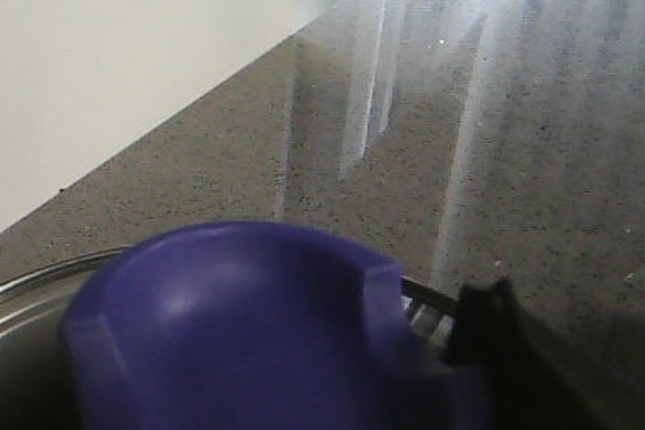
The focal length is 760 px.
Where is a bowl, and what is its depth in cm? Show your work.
Position in the image: (259, 382)
Endpoints: (73, 371), (479, 371)
Size in pixels = 479 - 73 = 406 px
Physical size ≈ 5.3 cm
Distance from the camera = focal length · physical size / size in pixels = 760 · 5.3 / 406 = 9.9 cm
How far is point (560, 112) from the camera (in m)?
0.62
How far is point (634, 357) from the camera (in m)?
0.38
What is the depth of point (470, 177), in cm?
52.6
